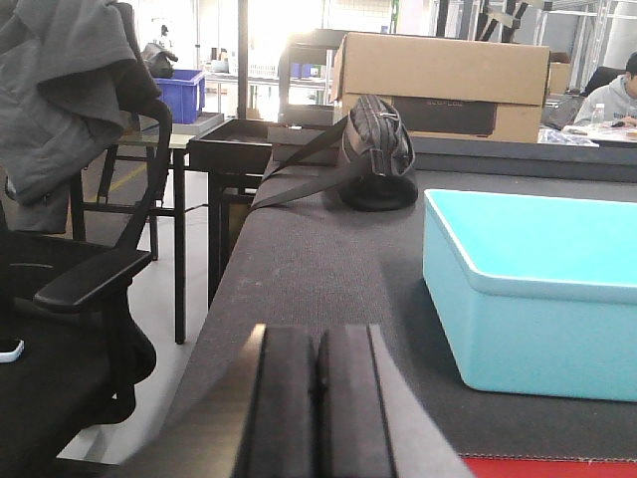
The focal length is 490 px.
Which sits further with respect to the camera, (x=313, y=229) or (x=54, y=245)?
(x=54, y=245)

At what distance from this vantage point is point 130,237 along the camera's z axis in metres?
1.035

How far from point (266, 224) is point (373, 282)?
22.5 cm

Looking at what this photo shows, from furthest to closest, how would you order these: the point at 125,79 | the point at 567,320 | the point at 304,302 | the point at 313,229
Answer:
1. the point at 125,79
2. the point at 313,229
3. the point at 304,302
4. the point at 567,320

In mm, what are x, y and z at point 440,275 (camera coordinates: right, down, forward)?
(124, 53, 459)

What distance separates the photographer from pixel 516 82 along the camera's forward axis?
3.814ft

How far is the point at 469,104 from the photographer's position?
1.178m

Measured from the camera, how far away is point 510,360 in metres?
0.366

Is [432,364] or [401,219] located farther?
[401,219]

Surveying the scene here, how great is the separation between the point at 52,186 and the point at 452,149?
0.881 m

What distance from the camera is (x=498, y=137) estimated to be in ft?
3.890

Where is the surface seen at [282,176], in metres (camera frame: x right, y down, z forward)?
(-0.047, -0.081, 0.970)

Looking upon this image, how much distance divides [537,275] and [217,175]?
1066 millimetres

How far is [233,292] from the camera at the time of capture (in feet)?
1.651

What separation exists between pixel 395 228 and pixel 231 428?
63.0 centimetres

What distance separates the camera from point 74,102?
101.7cm

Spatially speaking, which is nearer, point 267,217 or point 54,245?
point 267,217

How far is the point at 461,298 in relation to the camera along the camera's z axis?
389 mm

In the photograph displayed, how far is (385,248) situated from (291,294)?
0.564 ft

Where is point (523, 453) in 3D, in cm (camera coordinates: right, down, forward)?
(13.7, 14.9, 31.8)

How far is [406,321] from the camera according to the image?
0.456 meters

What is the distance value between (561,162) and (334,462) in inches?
45.46

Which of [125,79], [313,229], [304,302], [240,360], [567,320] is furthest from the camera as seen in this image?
[125,79]
